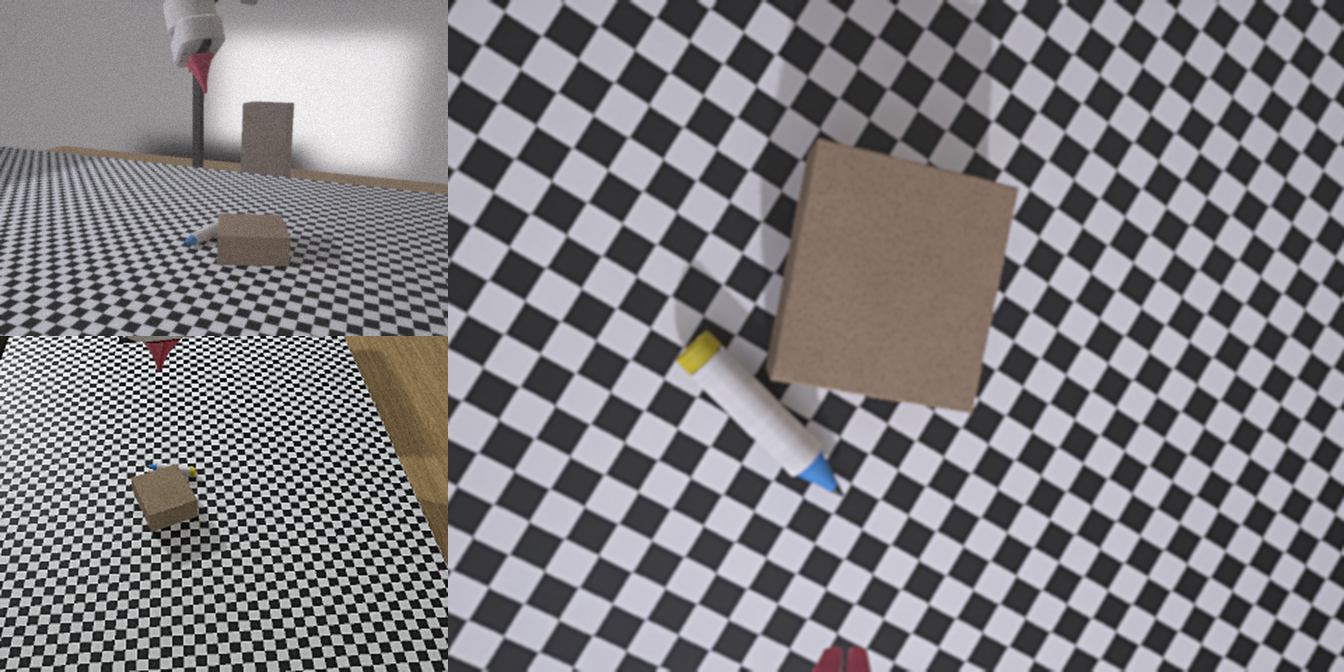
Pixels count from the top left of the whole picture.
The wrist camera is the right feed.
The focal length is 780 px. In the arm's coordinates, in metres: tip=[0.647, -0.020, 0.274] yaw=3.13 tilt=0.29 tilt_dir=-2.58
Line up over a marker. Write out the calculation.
Marker: pixel (756, 412)
Going straight down, the gripper lands at: (774, 422)
Gap right in the picture ≈ -0.007 m
Gap up in the picture ≈ 0.005 m
Picture right, in the arm's axes = (cos(yaw), sin(yaw)) = (cos(3.13), sin(3.13)) = (-1.000, 0.012)
Picture up, in the arm's axes = (-sin(yaw), cos(yaw)) = (-0.012, -1.000)
Move = gap right * picture right + gap up * picture up = -0.007 * (-1.000, 0.012) + 0.005 * (-0.012, -1.000) = (0.007, -0.005) m
Target = tip + move = (0.647, -0.020) + (0.007, -0.005) = (0.654, -0.025) m
Distance to move = sqrt(0.007^2 + (-0.005)^2) = 0.009 m
Already lined up (within 0.02 m)? 0.009 < 0.02, so yes
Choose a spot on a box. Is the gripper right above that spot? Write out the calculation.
Box: pixel (890, 279)
Going straight down, the gripper lands at: (774, 422)
Gap right in the picture ≈ 0.046 m
Gap up in the picture ≈ 0.059 m
Picture right, in the arm's axes = (cos(yaw), sin(yaw)) = (cos(3.13), sin(3.13)) = (-1.000, 0.012)
Picture up, in the arm's axes = (-sin(yaw), cos(yaw)) = (-0.012, -1.000)
Move = gap right * picture right + gap up * picture up = 0.046 * (-1.000, 0.012) + 0.059 * (-0.012, -1.000) = (-0.047, -0.058) m
Target = tip + move = (0.647, -0.020) + (-0.047, -0.058) = (0.600, -0.078) m
Distance to move = sqrt((-0.047)^2 + (-0.058)^2) = 0.075 m
Lined up (within 0.02 m)? 0.075 >= 0.02, so no
